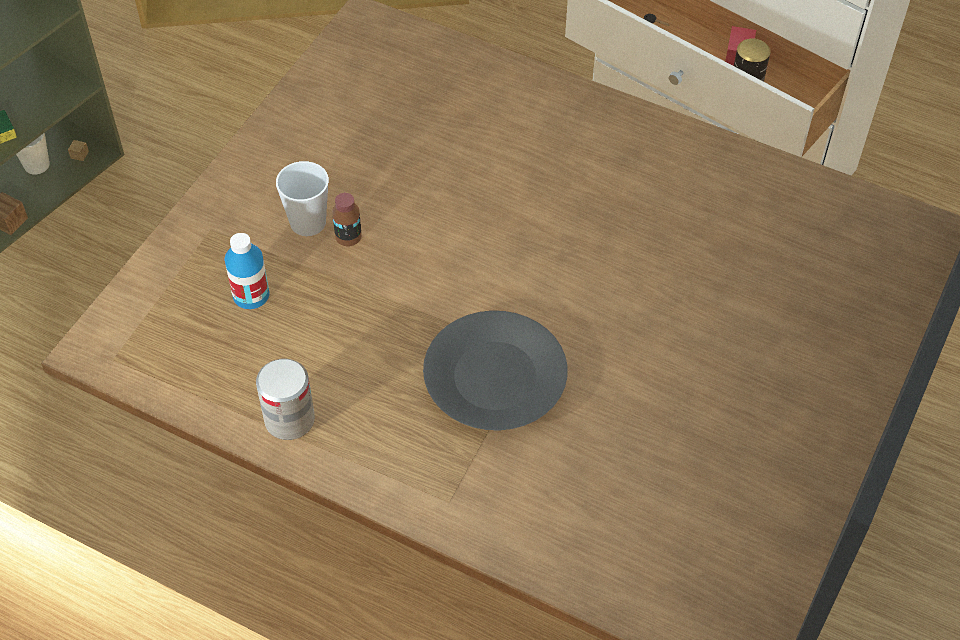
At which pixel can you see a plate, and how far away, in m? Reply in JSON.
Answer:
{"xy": [495, 370], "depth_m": 2.198}

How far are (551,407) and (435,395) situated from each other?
172 mm

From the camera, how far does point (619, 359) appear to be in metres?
2.217

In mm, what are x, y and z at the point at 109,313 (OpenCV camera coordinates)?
(-574, -10, 2264)

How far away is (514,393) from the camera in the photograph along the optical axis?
2.174 metres

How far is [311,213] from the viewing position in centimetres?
230.2

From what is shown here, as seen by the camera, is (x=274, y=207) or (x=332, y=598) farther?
(x=332, y=598)

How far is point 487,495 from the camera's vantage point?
6.819 ft

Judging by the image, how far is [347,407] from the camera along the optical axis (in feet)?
7.097

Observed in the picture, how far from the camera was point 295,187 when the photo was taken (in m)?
2.344

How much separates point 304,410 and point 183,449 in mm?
852

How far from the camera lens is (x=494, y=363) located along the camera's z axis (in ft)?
7.236

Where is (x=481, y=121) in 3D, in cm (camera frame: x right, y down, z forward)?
(0.3, -34.0, 250.6)

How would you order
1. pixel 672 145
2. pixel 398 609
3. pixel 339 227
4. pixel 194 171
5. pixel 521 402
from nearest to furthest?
1. pixel 521 402
2. pixel 339 227
3. pixel 672 145
4. pixel 398 609
5. pixel 194 171

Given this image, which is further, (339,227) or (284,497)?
(284,497)

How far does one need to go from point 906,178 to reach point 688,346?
50.48 inches

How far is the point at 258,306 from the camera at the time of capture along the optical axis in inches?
89.31

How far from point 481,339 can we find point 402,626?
686mm
